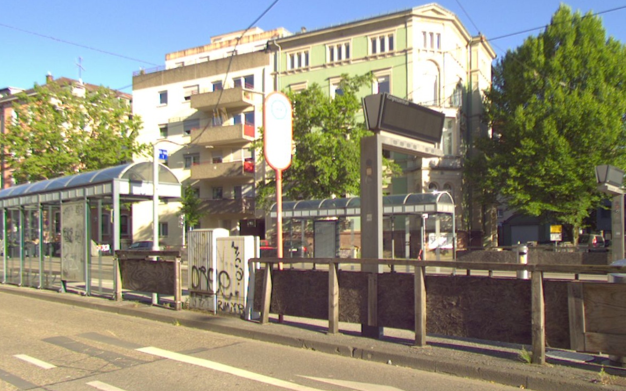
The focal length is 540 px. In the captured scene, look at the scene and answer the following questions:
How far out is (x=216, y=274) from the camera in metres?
9.24

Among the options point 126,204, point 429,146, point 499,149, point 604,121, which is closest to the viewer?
point 429,146

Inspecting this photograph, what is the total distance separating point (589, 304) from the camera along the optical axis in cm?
508

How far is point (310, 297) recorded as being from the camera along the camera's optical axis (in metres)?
7.68

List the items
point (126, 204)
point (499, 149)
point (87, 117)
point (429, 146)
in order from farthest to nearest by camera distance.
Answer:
point (87, 117), point (499, 149), point (126, 204), point (429, 146)

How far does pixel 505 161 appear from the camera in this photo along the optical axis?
3001 centimetres

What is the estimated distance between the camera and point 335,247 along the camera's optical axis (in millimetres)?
22616

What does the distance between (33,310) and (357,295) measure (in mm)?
7892

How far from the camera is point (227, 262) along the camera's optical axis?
9031mm

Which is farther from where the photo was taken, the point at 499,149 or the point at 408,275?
the point at 499,149

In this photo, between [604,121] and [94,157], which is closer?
[604,121]

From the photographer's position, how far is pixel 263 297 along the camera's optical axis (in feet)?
27.0

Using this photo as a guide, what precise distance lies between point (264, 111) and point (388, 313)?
3571 millimetres

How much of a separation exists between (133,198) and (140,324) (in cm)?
576

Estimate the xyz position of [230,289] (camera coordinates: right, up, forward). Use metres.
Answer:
(-1.35, -1.52, 8.90)

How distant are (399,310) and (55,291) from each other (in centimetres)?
1106

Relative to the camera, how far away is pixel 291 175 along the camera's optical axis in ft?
114

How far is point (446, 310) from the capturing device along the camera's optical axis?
6.15 m

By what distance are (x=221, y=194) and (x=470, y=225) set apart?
67.5 ft

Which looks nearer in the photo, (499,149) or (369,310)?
(369,310)

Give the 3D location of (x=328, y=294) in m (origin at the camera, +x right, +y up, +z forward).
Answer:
(0.23, -1.36, 7.44)

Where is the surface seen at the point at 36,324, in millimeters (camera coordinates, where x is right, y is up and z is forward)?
(-4806, -2201, 9450)

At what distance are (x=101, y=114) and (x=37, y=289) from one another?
1257 inches
